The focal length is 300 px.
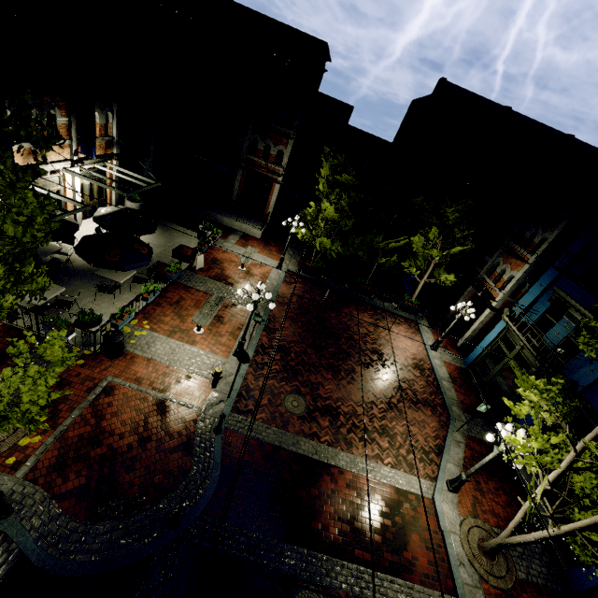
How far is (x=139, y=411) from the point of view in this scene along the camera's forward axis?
365 inches

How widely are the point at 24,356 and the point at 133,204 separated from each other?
1469 centimetres

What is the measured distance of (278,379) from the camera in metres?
12.4

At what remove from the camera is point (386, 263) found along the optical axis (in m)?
18.9

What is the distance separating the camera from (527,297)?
15445 millimetres

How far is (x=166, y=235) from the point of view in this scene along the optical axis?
1828cm

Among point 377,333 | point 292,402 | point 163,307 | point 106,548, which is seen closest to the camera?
point 106,548

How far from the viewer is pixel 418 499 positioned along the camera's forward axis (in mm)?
10227

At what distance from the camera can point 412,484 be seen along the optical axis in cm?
1061

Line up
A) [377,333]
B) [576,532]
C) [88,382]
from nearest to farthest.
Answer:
1. [576,532]
2. [88,382]
3. [377,333]

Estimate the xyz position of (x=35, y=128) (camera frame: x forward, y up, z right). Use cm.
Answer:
(462, 263, -408)

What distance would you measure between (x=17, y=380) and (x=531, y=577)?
14.9 m

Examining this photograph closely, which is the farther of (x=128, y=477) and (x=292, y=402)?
(x=292, y=402)

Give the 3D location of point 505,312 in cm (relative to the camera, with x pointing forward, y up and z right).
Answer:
(1617, -73, 1114)

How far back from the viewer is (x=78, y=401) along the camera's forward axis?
29.2 ft

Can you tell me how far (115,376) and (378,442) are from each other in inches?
386

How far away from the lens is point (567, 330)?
13008 millimetres

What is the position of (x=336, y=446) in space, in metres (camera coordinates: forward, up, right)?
(10.81, -5.32, 1.37)

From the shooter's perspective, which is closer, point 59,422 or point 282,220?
point 59,422

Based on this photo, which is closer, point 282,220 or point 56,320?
point 56,320

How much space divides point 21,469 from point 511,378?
18.8 metres

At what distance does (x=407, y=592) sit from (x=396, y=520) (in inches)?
65.7

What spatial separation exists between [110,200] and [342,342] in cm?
1597
